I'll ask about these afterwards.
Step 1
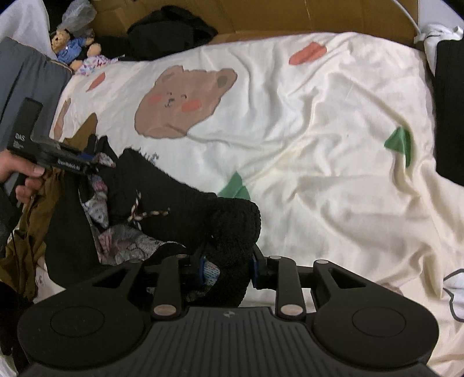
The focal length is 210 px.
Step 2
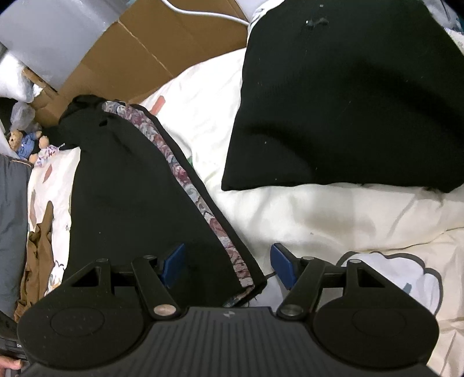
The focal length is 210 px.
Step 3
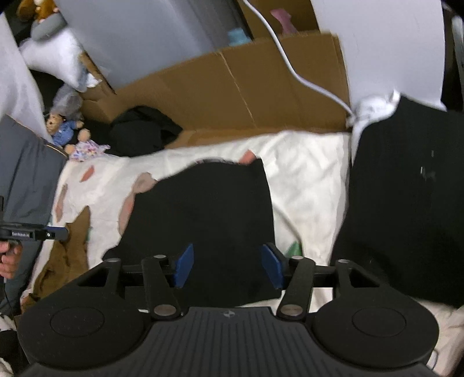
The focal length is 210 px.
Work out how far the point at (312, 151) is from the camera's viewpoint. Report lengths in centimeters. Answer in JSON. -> {"result_cm": 37.1}
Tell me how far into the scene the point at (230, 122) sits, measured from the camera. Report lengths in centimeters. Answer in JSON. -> {"result_cm": 55.1}
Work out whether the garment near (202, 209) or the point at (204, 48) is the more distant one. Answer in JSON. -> {"result": "point at (204, 48)"}
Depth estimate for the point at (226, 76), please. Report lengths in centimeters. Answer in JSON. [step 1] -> {"result_cm": 31.1}
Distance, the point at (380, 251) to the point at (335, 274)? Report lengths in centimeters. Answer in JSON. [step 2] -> {"result_cm": 7.1}
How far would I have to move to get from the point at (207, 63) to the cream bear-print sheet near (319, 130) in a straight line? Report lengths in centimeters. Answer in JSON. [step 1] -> {"result_cm": 27.0}
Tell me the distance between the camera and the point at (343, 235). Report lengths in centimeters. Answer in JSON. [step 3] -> {"result_cm": 26.1}
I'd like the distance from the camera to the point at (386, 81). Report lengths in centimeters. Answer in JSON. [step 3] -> {"result_cm": 26.3}
